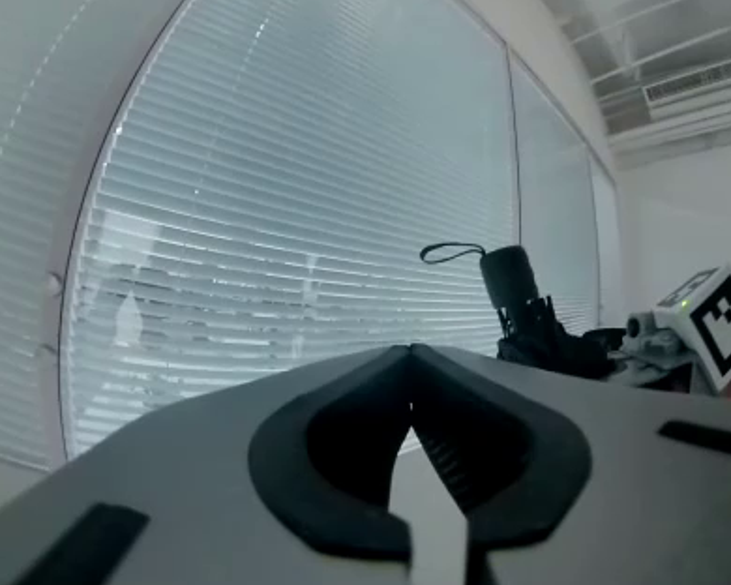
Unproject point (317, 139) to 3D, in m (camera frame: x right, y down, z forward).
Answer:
(-0.100, -0.287, 0.490)

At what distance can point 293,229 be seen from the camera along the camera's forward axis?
487mm

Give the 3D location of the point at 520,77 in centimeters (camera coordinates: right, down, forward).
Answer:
(70.3, -97.1, 92.6)

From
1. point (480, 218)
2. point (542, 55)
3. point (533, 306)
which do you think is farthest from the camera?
point (542, 55)

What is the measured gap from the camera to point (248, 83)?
407 millimetres

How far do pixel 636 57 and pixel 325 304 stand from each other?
11.270ft

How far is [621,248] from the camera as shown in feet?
6.551

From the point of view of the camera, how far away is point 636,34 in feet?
3.568

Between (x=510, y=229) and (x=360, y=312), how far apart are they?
620 millimetres

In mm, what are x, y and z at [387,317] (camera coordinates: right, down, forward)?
(44, 54, 602)

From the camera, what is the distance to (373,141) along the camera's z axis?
55.5 cm

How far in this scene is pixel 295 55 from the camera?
17.29 inches

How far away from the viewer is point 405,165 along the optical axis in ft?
1.984

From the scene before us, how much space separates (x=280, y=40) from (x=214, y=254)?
433mm

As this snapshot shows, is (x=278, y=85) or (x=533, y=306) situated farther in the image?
(x=278, y=85)

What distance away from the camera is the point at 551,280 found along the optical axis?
40.73 inches

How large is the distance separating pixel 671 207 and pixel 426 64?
3253 mm

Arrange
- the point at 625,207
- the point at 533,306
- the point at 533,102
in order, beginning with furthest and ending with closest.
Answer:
1. the point at 625,207
2. the point at 533,102
3. the point at 533,306

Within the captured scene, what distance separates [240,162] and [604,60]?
335.3cm

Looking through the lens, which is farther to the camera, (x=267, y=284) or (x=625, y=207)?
(x=625, y=207)

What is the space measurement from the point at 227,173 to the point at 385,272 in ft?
1.155

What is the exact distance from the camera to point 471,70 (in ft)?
2.389
